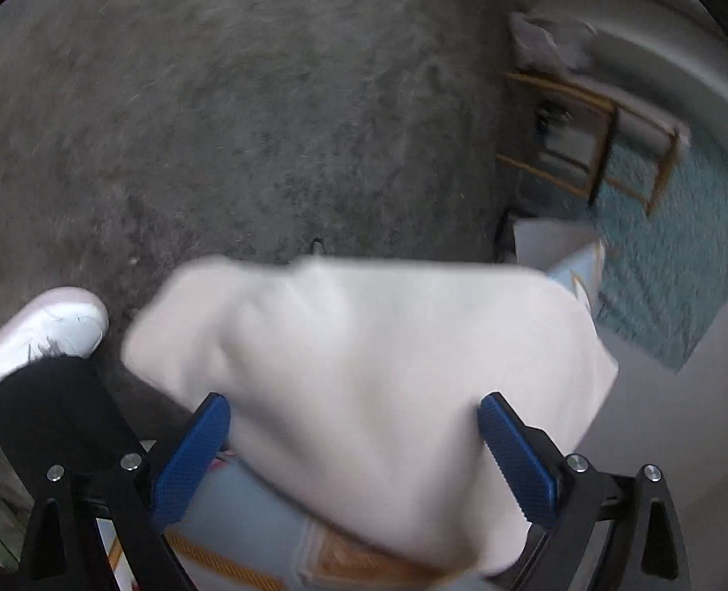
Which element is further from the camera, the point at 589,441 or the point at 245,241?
the point at 589,441

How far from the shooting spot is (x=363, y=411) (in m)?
0.10

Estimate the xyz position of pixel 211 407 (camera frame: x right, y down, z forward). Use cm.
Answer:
(-5.3, 3.9, 9.5)

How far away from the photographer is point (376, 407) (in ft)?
0.34

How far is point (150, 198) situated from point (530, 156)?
1.61m

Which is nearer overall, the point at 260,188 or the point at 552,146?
the point at 260,188

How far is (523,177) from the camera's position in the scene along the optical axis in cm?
135.2

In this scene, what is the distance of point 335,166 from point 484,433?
518mm

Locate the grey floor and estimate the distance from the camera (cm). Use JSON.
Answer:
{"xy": [248, 123], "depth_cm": 36.8}

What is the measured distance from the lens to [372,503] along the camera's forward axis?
0.321ft

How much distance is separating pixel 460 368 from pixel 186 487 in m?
0.11

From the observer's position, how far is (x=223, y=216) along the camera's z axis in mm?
413

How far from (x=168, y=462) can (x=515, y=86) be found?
1334 mm

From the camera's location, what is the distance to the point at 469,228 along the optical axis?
1.13 m

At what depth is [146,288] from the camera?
0.36m

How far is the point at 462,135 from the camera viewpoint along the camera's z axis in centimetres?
78.5

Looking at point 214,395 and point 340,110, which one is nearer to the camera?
point 214,395

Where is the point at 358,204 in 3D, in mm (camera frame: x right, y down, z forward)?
(-9, -188, 626)
